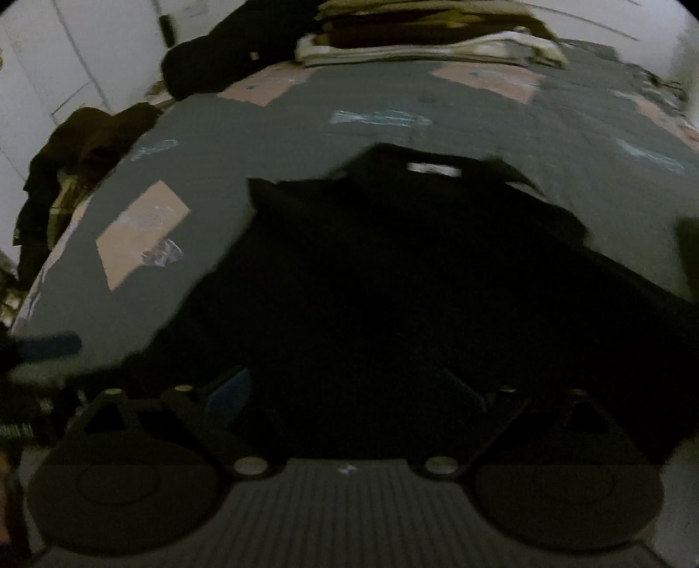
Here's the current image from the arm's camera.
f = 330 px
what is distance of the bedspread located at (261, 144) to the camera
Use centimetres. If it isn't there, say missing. 50.1 cm.
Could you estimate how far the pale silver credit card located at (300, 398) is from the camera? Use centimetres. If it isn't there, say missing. missing
